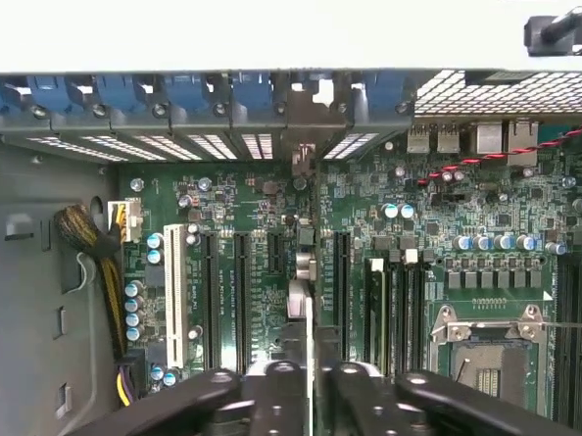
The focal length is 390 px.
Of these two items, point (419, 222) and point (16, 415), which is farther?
point (419, 222)

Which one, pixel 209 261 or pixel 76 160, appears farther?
pixel 209 261

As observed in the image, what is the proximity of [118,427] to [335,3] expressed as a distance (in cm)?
10.3

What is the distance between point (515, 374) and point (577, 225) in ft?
0.34

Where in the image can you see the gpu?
[304,296]

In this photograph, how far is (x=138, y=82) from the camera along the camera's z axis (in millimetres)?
119

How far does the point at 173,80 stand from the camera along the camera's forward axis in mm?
114

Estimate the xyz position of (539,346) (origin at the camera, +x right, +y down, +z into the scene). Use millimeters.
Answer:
(160, 83, 247)

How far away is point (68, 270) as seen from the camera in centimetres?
18.9

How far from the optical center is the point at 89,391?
207mm

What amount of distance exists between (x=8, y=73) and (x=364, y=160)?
7.45 inches

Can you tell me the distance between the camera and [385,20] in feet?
0.29

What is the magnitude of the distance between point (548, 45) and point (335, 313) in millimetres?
184

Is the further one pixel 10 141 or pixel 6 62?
pixel 10 141

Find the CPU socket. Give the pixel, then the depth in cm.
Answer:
(486, 350), 24.5 cm

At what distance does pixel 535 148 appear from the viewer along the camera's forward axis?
183 millimetres

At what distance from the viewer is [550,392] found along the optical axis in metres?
0.25

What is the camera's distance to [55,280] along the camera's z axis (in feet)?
0.58

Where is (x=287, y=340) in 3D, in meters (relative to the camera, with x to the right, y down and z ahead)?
(-0.001, 0.043, 0.135)
